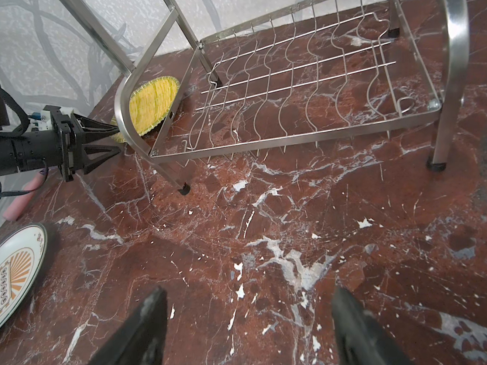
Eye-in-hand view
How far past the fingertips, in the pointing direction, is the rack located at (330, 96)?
~11.9 inches.
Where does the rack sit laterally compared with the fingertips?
5.0 inches right.
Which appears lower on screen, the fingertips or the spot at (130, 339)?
The spot at (130, 339).
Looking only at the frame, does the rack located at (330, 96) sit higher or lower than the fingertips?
Higher.
